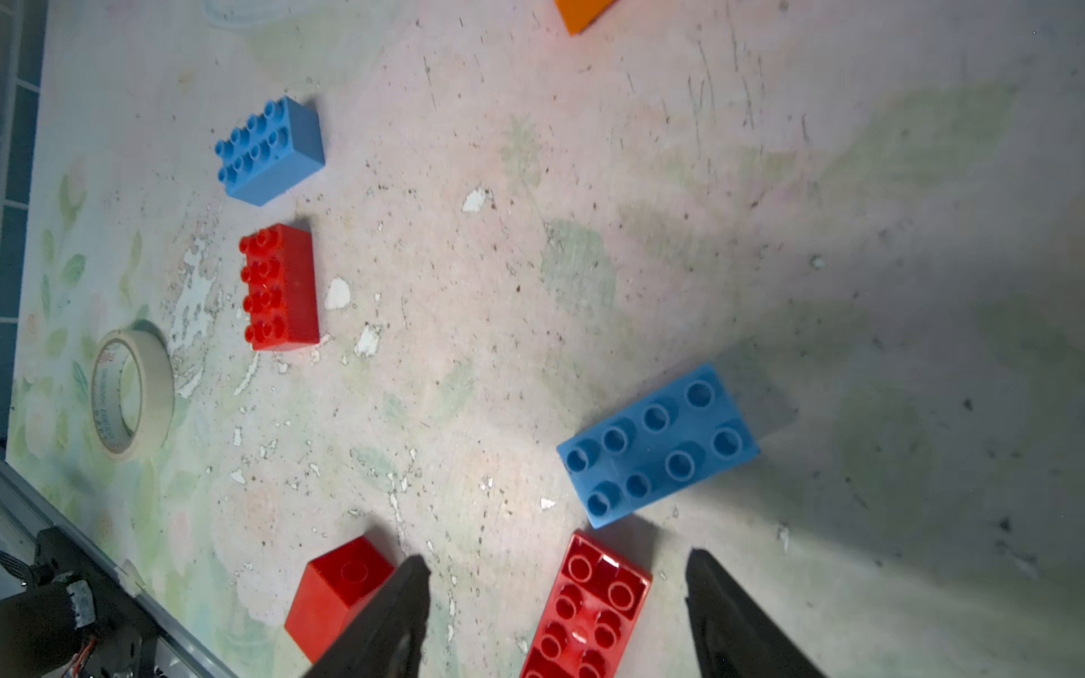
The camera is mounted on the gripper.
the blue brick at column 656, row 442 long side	63 millimetres
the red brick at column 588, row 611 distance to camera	141 millimetres
